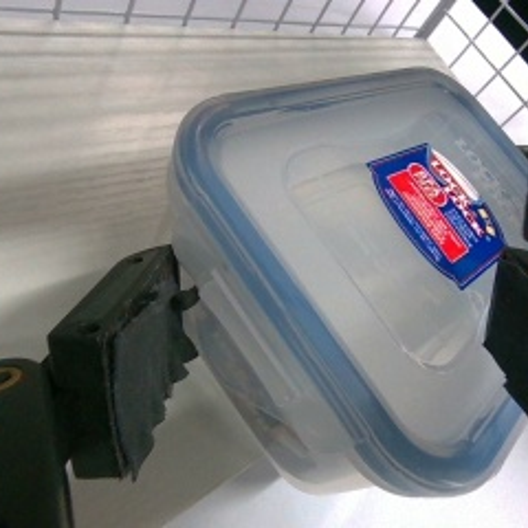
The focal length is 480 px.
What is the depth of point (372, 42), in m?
0.26
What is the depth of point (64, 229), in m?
0.13
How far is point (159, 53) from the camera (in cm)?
17.8
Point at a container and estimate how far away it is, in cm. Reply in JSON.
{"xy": [322, 229], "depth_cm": 8.7}
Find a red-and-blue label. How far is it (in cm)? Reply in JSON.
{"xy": [438, 212], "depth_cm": 10.5}
